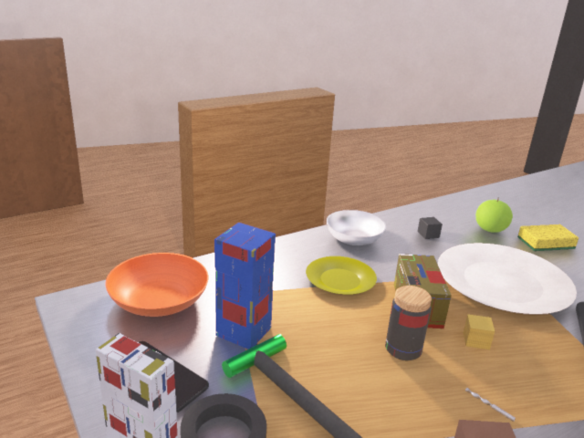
Query: Depth check: is the bowl @ (355, 226) in front of the box @ (428, 280) from the camera's point of view? Yes or no?
Result: No
Query: Depth check: is pixel (124, 342) in front of the hammer @ (287, 384) from the camera's point of view? Yes or no?
Result: Yes
Query: Depth check: is pixel (244, 267) in front of pixel (297, 163) from the camera's point of view? Yes or no?
Result: Yes
Query: Depth check: is pixel (200, 271) in front of pixel (61, 340) from the camera's point of view? Yes or no?
Result: No
Query: Depth check: is pixel (251, 356) in front of pixel (178, 266) from the camera's point of view? Yes or no?
Result: Yes
Query: Can you estimate how far pixel (251, 356) is from the hammer @ (287, 384)?
Result: Close to 8.0 centimeters.
Query: Please compute the straight-line distance between the box @ (428, 280) and the bowl @ (355, 226).
Result: It comes to 33.9 centimeters.
